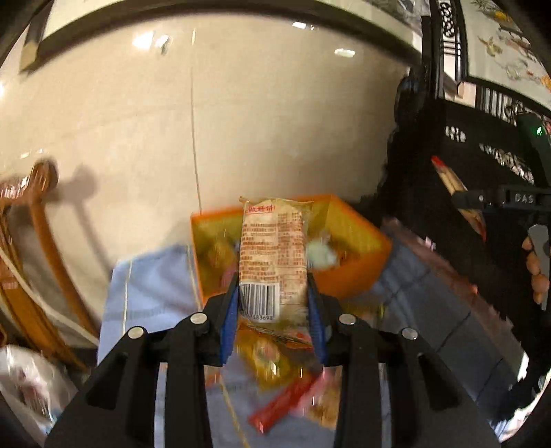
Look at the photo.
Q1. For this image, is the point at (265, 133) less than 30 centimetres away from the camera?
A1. no

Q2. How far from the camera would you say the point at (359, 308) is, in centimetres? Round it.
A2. 35 centimetres

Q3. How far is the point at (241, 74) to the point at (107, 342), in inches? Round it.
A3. 22 inches

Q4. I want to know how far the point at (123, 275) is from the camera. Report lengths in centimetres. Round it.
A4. 39 centimetres

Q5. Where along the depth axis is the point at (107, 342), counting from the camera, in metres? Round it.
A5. 0.25 metres

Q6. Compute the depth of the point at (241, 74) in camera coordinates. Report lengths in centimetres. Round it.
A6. 33 centimetres

